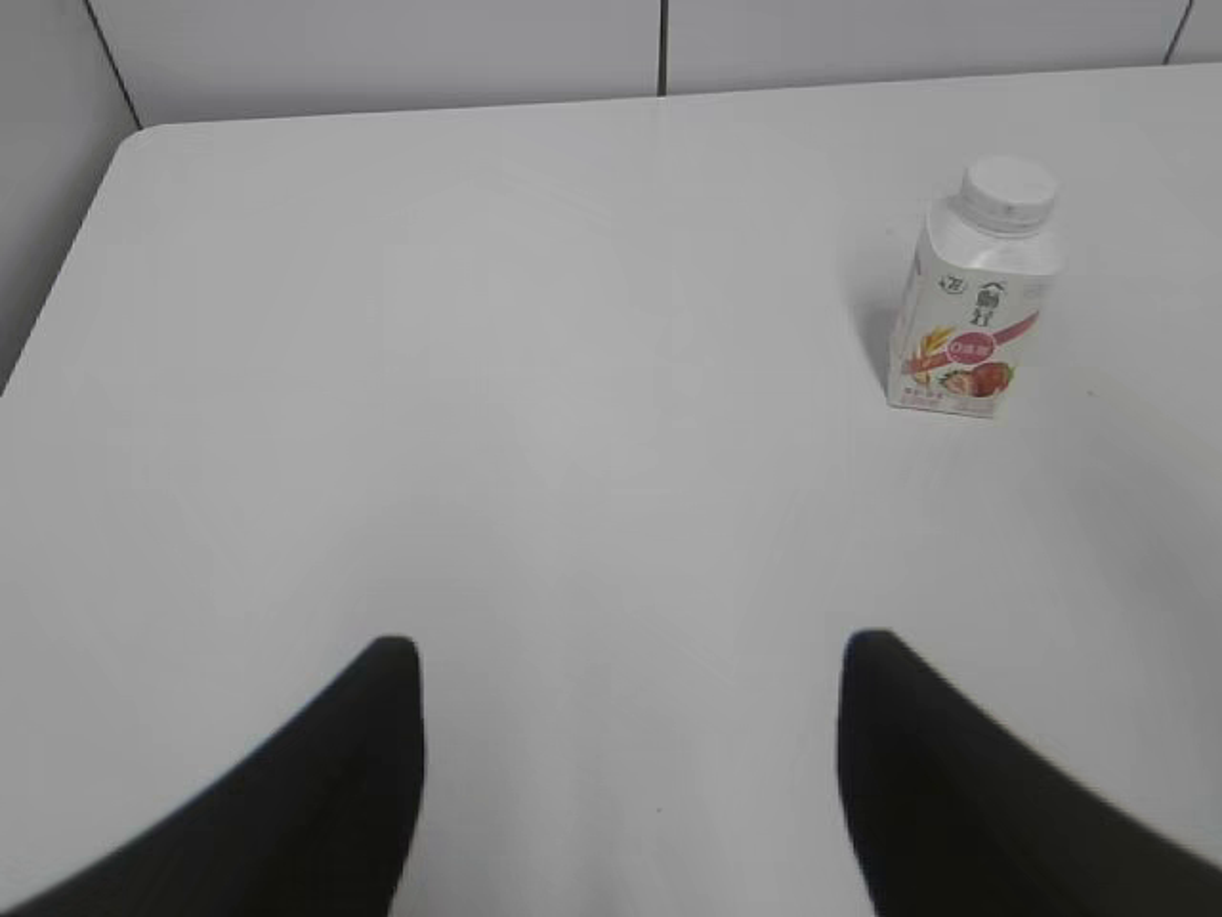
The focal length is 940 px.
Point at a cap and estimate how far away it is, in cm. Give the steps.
Pixel: (1007, 195)
Endpoints: (963, 181), (1050, 210)
Span in the image = sqrt((1050 - 963)^2 + (210 - 181)^2) = 92 px
True span: about 3.4 cm
Distance = focal length * true span / span in the image = 940 * 3.4 / 92 = 34.7 cm
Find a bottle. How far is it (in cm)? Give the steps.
Pixel: (986, 262)
Endpoints: (944, 412), (1016, 158)
Span in the image = sqrt((1016 - 944)^2 + (412 - 158)^2) = 264 px
True span: about 10.9 cm
Distance = focal length * true span / span in the image = 940 * 10.9 / 264 = 38.8 cm
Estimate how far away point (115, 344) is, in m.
0.464
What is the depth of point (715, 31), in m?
0.628
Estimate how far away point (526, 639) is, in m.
0.349
